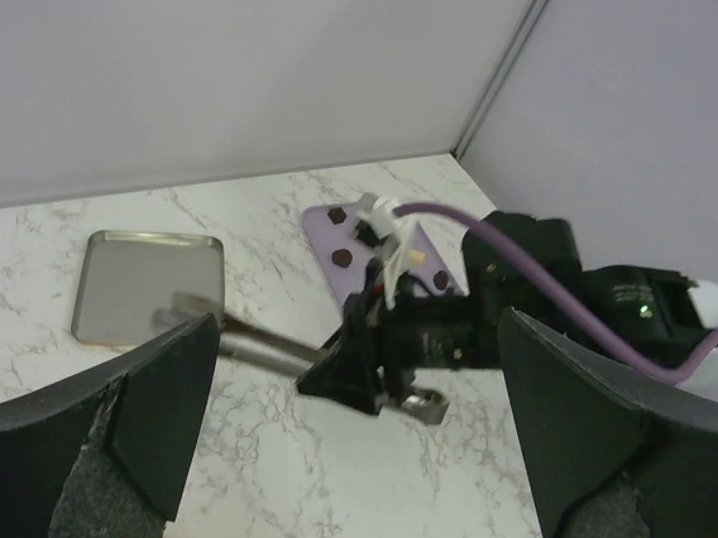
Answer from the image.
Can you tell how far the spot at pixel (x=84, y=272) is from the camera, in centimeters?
66.6 centimeters
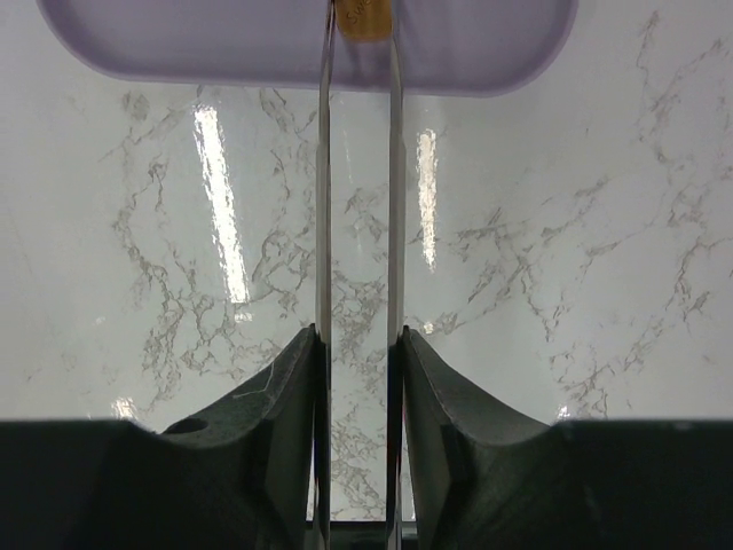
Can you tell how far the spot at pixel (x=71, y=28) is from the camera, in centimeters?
19.3 centimeters
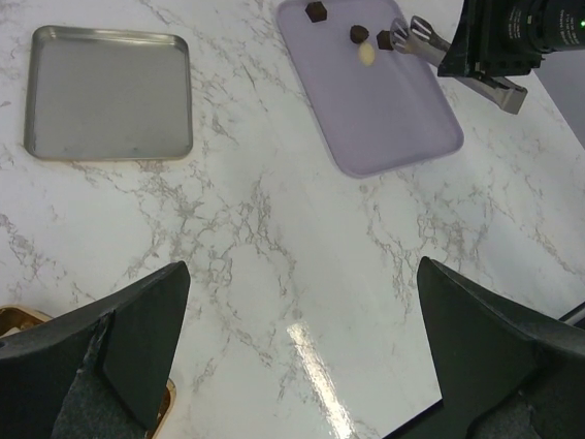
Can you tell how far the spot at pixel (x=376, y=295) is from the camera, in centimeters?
50.9 centimeters
